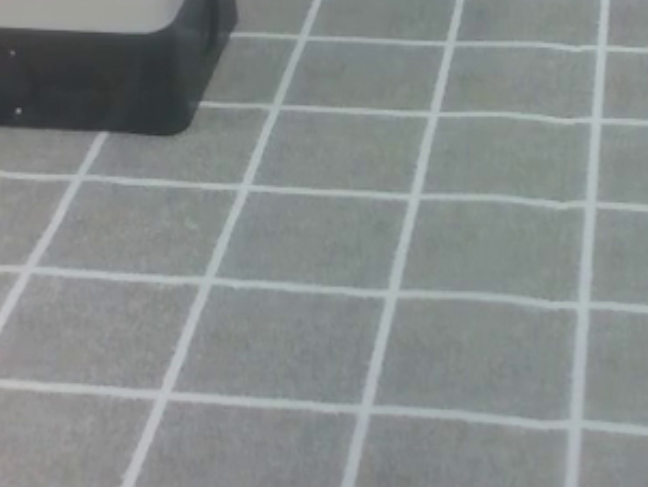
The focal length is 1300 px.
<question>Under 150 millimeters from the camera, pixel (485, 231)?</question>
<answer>No.</answer>
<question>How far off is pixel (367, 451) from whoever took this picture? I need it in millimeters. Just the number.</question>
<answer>288</answer>
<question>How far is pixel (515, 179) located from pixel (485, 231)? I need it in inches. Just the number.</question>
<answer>0.9</answer>
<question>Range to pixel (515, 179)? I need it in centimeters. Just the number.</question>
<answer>35.6</answer>
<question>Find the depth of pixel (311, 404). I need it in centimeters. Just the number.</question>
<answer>30.1</answer>
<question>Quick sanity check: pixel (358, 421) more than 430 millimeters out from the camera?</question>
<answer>No.</answer>
